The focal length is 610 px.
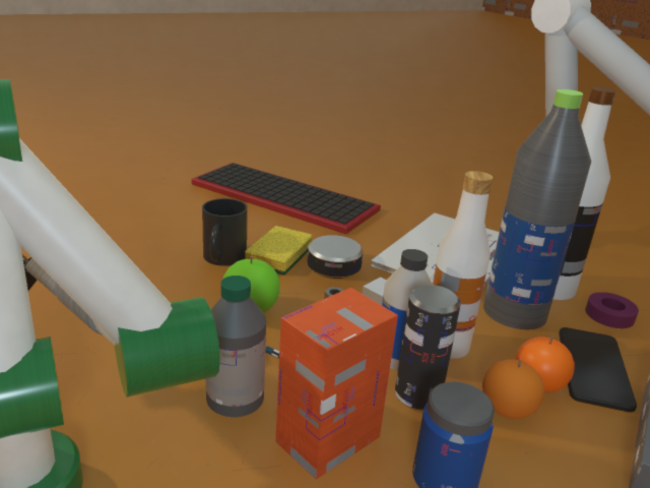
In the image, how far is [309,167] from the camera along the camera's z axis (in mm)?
1358

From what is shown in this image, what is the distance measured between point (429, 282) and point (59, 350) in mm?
447

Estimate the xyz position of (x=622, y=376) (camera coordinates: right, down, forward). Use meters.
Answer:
(0.357, 0.160, 0.748)

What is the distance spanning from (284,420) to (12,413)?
0.802 feet

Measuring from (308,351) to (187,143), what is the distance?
3.348 ft

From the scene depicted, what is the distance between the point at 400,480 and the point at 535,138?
0.432 meters

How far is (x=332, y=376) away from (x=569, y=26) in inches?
28.55

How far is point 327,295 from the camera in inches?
33.79

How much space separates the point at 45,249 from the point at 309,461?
307mm

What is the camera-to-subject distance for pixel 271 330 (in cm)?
79.3

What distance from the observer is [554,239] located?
77.8 cm

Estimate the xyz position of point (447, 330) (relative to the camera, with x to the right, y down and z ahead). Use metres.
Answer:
(0.125, 0.089, 0.631)

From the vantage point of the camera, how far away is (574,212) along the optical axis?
77.4 centimetres

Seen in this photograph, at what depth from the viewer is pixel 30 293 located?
830mm

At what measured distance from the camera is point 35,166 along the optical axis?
1.555 feet

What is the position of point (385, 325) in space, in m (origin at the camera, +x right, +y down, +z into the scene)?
(0.055, 0.075, 0.562)

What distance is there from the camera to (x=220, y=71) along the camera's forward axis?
219.8cm

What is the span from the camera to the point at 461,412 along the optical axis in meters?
0.537
